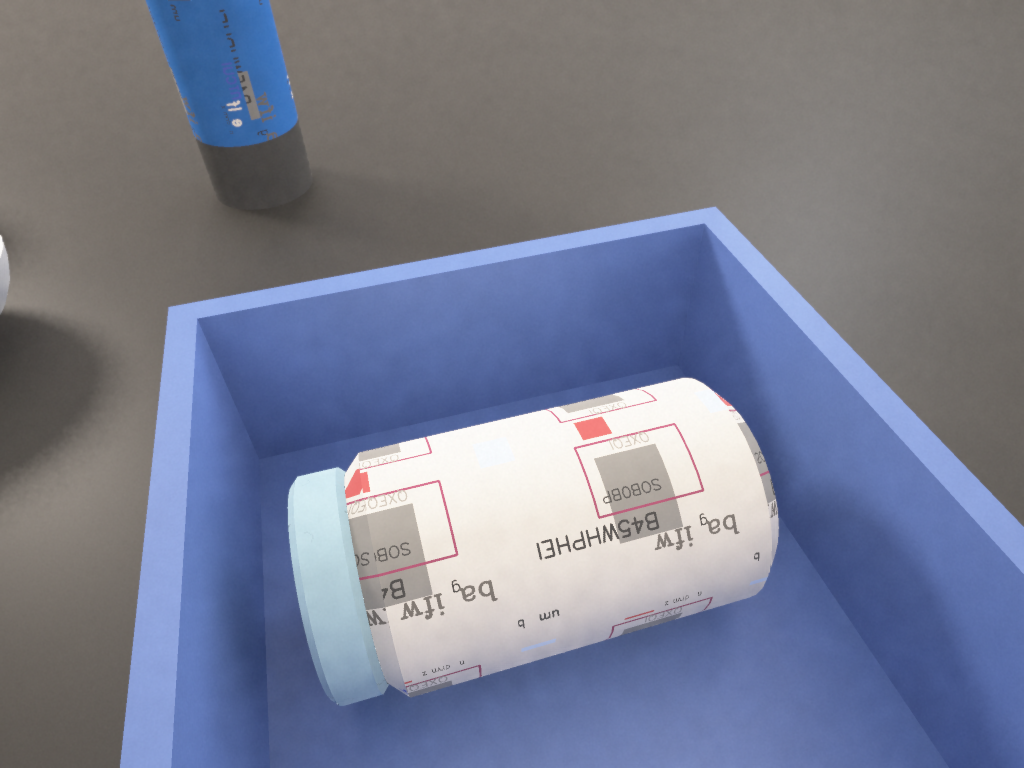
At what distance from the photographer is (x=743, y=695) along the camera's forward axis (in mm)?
208

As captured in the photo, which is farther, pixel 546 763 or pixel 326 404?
pixel 326 404

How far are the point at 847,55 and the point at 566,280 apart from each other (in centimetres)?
46.1

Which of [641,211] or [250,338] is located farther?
[641,211]

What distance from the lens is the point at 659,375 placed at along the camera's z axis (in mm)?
306

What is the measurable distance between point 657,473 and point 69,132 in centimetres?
52.4

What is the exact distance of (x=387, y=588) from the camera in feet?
0.552

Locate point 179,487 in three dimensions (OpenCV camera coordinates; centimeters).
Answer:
(-8.5, 2.6, 17.9)

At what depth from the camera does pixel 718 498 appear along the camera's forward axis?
0.184 m

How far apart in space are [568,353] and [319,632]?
15.5 centimetres

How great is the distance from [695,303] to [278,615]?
0.193m

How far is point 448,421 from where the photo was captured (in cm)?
29.0

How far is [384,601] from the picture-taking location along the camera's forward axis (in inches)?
6.61

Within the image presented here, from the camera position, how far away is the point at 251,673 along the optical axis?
20.0 centimetres

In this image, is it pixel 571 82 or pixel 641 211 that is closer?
pixel 641 211

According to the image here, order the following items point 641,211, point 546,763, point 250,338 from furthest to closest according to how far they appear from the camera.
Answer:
1. point 641,211
2. point 250,338
3. point 546,763

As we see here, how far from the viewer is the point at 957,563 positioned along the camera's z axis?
17.4 centimetres

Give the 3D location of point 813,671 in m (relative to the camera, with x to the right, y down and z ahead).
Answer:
(0.092, 0.087, 0.213)

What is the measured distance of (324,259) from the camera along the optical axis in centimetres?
38.2

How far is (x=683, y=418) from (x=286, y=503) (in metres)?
0.153

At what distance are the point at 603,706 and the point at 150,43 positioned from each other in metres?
0.688

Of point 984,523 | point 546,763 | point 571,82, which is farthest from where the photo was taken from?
point 571,82

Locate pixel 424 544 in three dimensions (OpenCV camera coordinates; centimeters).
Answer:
(-2.1, 3.9, 17.2)
